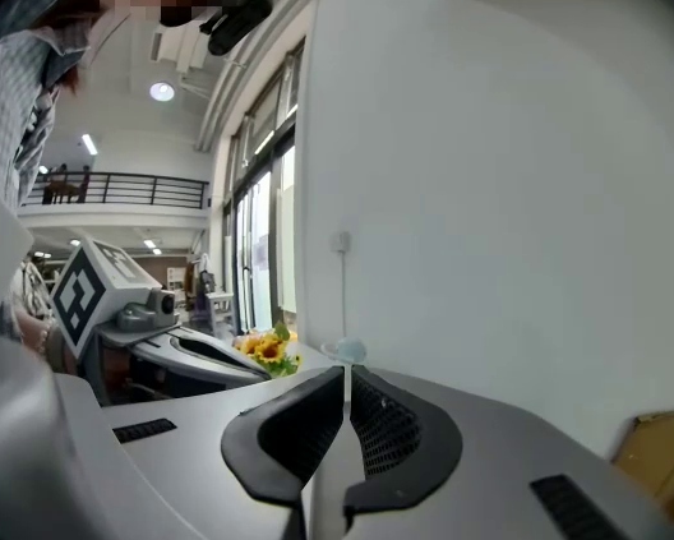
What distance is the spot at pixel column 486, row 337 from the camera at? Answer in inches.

It's 16.6 inches away.

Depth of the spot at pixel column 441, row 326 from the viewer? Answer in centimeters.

Somewhere near 52.1 centimeters.

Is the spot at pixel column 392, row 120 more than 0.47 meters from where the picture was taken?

Yes

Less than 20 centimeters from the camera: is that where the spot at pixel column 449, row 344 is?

No

